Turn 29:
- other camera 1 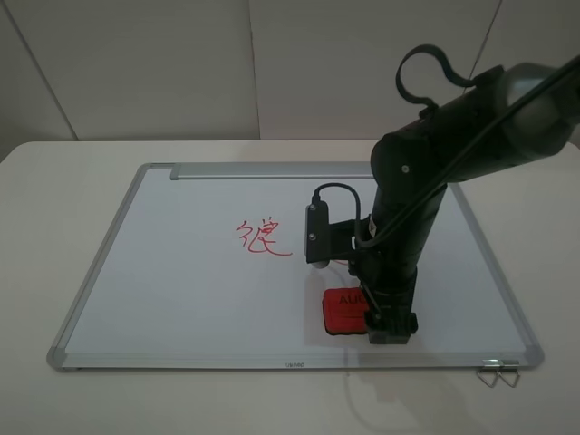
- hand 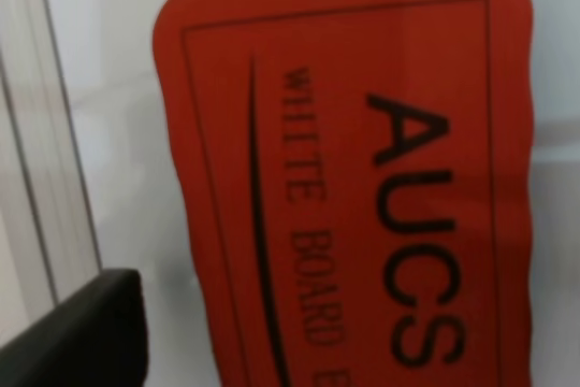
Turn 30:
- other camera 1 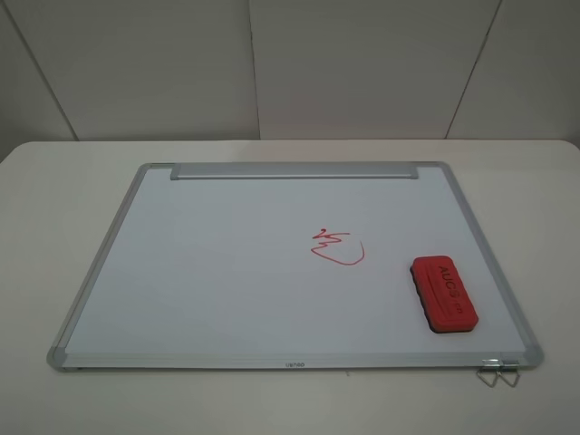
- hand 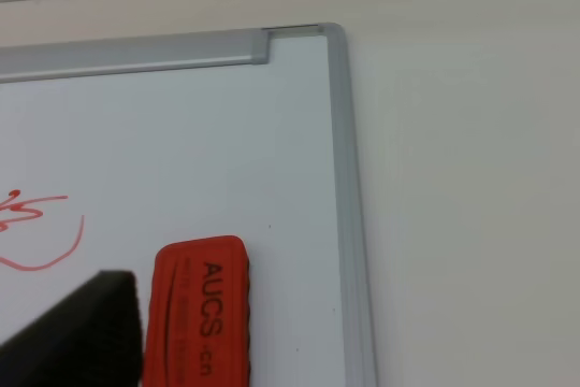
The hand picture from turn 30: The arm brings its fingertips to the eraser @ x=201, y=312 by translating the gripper 8.1 cm left, 17.3 cm down and 21.8 cm forward.
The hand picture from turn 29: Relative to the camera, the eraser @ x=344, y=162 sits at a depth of 10.6 cm.
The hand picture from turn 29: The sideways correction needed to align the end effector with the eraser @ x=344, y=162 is 0.3 cm left.
